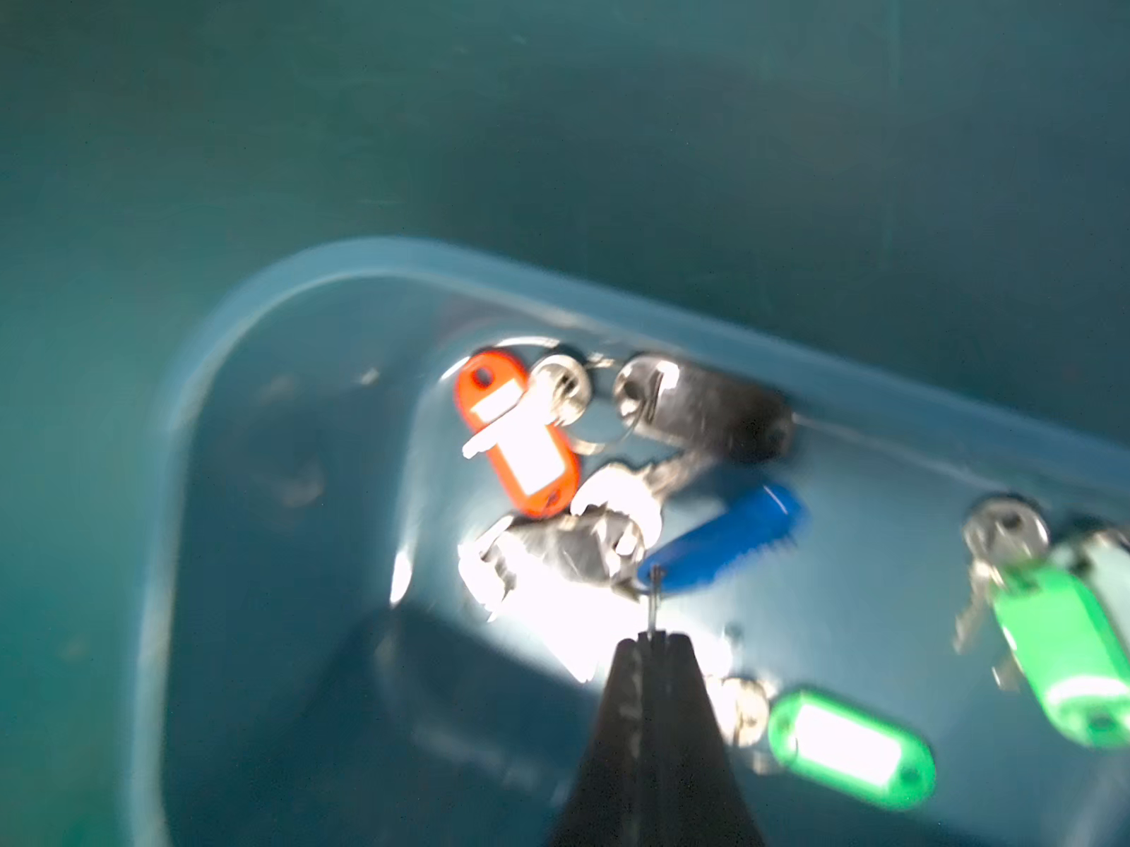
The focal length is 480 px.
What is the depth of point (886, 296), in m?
0.127
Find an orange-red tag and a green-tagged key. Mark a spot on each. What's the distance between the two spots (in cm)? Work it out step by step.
Orange-red tag: at (531, 454), depth ≈ 13.9 cm
Green-tagged key: at (1068, 651), depth ≈ 12.2 cm
Gap across the image ≈ 14.9 cm
Depth gap = 13.9 - 12.2 = 1.7 cm
Distance = √(gap across the image² + depth gap²) = √(14.9² + 1.7²) = 15.0 cm
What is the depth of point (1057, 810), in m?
0.138
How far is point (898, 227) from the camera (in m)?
0.124
